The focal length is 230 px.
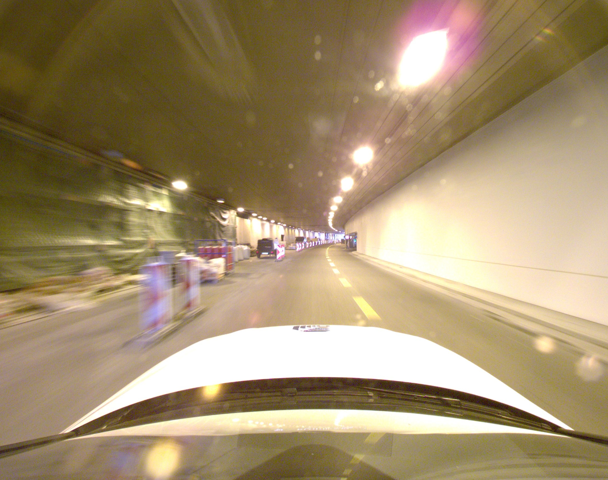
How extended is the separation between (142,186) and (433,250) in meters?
12.2

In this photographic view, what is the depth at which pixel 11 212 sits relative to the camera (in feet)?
18.1

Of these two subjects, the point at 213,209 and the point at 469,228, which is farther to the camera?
the point at 213,209

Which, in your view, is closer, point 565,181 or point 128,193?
point 565,181

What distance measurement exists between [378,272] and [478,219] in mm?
4747

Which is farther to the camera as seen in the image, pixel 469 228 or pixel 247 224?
pixel 247 224

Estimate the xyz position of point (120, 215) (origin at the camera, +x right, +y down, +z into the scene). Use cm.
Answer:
(-711, -85, 861)

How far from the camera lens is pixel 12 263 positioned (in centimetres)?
535

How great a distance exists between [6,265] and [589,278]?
11.7 metres

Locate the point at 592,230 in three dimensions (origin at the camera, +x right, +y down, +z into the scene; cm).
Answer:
(467, -13, 374)

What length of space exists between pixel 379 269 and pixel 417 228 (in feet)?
8.80

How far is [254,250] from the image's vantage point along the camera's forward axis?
21870 mm

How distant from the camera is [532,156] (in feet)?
15.4

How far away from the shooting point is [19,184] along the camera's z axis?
557cm

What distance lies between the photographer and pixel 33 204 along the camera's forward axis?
234 inches

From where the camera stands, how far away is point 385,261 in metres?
13.8

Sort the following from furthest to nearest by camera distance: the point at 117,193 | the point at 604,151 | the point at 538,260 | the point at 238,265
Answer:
the point at 238,265
the point at 117,193
the point at 538,260
the point at 604,151

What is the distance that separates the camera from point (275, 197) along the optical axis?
1558 centimetres

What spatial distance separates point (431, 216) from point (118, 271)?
11746 millimetres

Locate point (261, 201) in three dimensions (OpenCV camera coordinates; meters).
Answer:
(-3.54, -2.75, 17.08)

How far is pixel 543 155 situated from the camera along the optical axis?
446cm

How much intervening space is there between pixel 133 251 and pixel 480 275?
473 inches

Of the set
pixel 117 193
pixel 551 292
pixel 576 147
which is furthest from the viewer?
pixel 117 193
